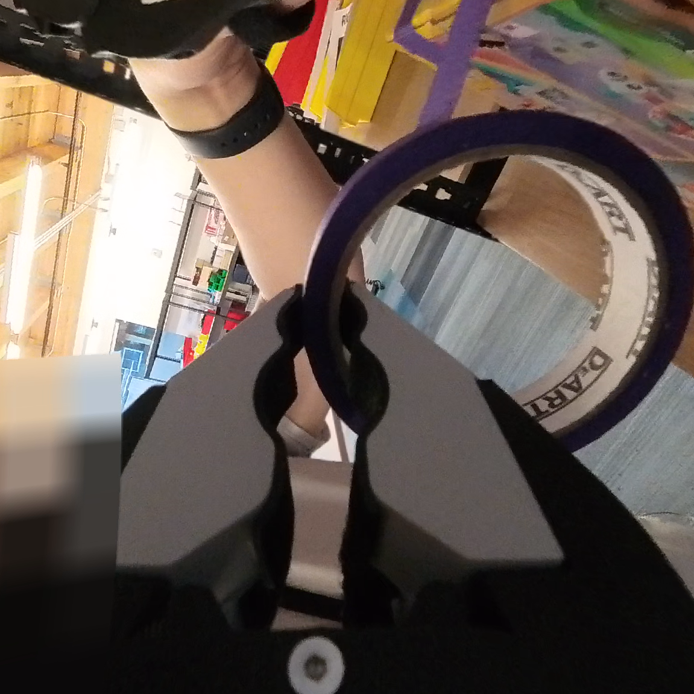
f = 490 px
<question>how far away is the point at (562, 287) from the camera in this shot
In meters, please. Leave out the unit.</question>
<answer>2.089</answer>
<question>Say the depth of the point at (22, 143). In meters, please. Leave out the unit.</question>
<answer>4.604</answer>
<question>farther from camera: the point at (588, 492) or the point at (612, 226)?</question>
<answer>point at (612, 226)</answer>
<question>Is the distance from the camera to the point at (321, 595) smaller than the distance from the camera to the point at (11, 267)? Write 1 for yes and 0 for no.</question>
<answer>1</answer>
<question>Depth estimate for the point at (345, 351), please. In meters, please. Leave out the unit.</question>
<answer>0.127</answer>
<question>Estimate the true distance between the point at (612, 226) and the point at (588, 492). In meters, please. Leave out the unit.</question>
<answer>0.084</answer>
